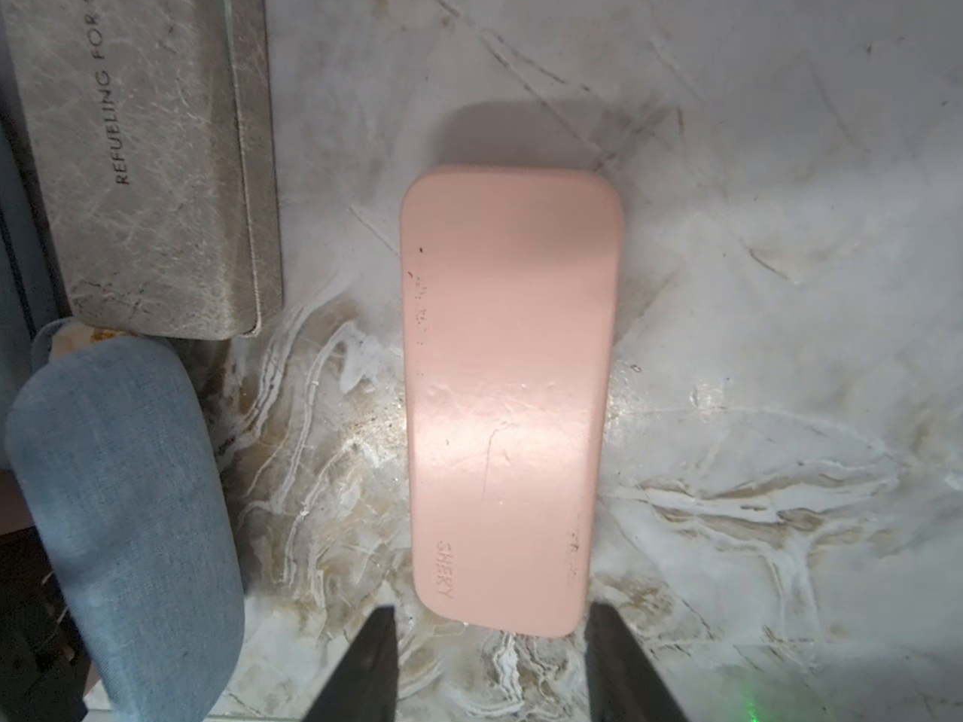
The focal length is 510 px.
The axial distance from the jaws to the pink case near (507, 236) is 8.7 cm.
